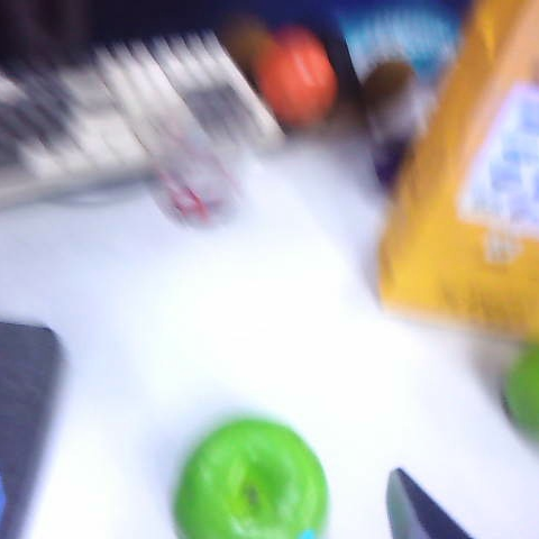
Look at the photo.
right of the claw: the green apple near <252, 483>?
Yes.
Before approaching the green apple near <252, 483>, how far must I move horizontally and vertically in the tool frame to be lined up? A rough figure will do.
1 in right and 5 in down.
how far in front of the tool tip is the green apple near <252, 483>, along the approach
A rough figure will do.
4 in.
